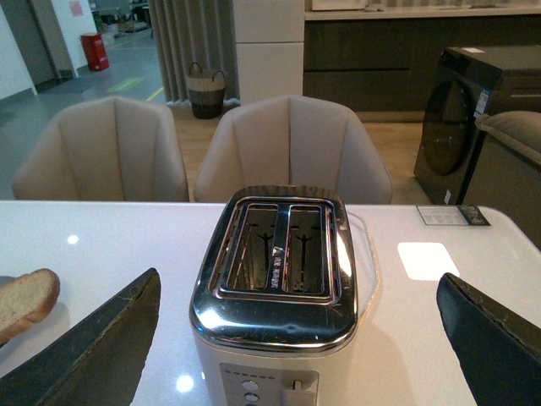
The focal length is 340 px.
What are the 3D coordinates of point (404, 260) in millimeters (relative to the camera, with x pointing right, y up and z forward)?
(244, -97, 611)

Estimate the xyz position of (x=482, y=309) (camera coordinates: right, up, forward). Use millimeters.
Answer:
(51, -25, 81)

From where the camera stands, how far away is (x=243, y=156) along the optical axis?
89.6 cm

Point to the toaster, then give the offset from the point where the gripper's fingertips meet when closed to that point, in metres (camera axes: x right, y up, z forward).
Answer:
(275, 292), offset (-0.004, -0.054, 0.203)

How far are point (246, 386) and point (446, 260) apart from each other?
0.470 metres

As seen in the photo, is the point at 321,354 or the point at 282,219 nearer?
the point at 321,354

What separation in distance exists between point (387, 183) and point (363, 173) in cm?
6.5

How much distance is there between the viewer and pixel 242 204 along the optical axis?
1.416ft

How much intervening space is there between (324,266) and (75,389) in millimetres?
287

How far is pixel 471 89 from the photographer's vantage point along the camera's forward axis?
1.689 meters

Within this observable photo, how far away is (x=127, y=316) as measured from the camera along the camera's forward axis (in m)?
0.079

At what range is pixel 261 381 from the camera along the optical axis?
287 mm

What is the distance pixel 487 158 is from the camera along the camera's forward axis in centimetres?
157.1

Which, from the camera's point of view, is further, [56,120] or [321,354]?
[56,120]

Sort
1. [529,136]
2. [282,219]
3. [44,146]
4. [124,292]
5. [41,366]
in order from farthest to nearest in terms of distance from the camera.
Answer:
[529,136], [44,146], [282,219], [124,292], [41,366]

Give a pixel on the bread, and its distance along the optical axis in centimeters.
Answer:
(24, 301), 43.6 centimeters

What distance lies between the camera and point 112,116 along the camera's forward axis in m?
0.953

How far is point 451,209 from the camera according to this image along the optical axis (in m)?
0.742

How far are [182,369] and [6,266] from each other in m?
0.422
